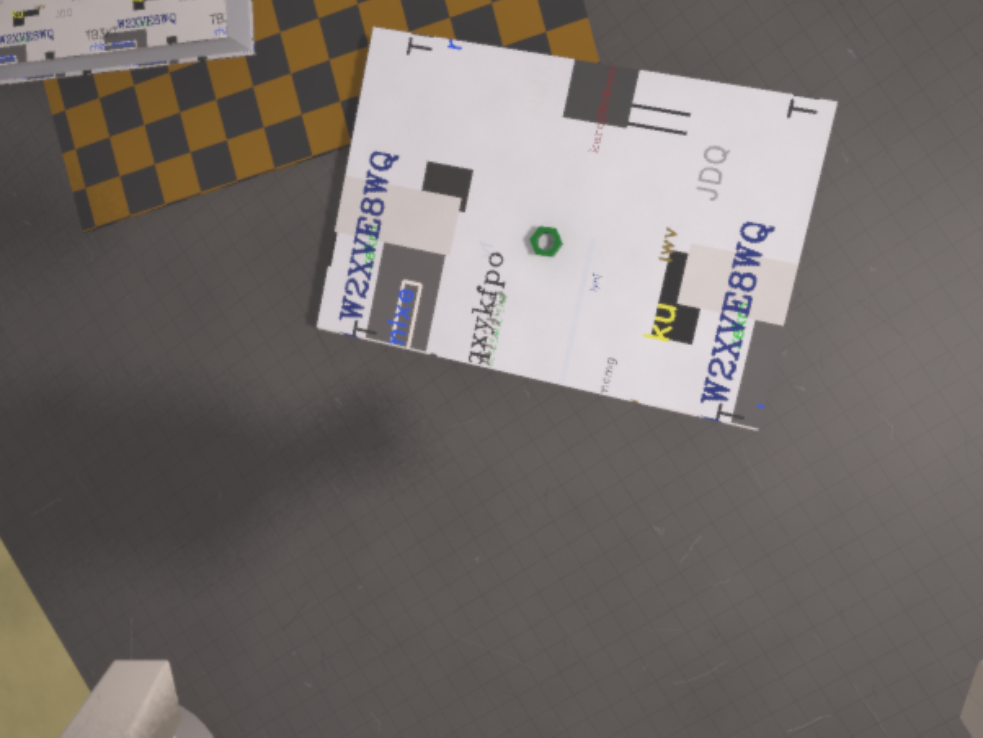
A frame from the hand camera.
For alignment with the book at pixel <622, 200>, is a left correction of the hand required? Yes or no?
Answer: No
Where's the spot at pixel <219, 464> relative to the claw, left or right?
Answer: Left
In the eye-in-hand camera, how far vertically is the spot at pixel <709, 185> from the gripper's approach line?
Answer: 1.0 cm up
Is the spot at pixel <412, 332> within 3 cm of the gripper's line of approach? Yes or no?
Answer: No
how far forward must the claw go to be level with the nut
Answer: 26.1 cm
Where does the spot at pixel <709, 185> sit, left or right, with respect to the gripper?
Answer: Right
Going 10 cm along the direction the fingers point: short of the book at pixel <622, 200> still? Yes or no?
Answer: Yes
